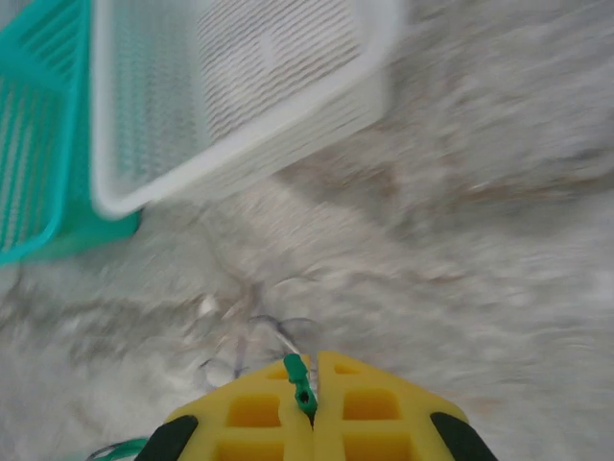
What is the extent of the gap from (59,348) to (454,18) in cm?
55.1

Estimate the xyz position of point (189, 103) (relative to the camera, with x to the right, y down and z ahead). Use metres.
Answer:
(-0.126, -0.136, 0.397)

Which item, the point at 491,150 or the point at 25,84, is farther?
the point at 25,84

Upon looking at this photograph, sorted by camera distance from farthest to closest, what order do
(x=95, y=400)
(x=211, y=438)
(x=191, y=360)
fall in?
(x=95, y=400) → (x=191, y=360) → (x=211, y=438)

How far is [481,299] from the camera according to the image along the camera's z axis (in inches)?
9.40

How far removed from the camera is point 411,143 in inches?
11.33

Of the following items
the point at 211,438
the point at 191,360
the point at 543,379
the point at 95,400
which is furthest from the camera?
the point at 95,400

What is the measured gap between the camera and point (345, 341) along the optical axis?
0.278m

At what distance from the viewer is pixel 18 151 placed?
52.2 cm

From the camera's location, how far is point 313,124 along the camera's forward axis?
258 mm

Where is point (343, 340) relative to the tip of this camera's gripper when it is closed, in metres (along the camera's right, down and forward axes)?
(0.025, 0.046, 0.185)

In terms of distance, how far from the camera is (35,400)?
45.7 centimetres

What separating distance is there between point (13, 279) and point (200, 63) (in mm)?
427

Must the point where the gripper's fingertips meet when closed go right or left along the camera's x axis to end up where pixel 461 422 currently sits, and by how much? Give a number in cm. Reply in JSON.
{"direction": "right", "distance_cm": 2.4}

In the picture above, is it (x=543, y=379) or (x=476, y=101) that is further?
(x=476, y=101)

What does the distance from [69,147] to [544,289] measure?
0.394 m

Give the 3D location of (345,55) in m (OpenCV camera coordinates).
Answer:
(0.033, -0.156, 0.330)

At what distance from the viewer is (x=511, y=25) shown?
26.9cm

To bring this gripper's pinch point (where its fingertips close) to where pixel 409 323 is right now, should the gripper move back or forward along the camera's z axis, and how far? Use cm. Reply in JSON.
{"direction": "forward", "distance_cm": 16.5}

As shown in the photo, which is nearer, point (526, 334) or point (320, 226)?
point (526, 334)

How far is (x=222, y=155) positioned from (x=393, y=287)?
14.9cm

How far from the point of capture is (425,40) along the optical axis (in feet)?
0.990

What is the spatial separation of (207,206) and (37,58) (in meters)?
0.407

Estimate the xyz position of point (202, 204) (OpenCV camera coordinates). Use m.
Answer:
(-0.109, -0.028, 0.388)

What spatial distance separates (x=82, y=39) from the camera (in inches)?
14.89

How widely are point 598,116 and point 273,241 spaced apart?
0.246 meters

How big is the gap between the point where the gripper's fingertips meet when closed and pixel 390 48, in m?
0.169
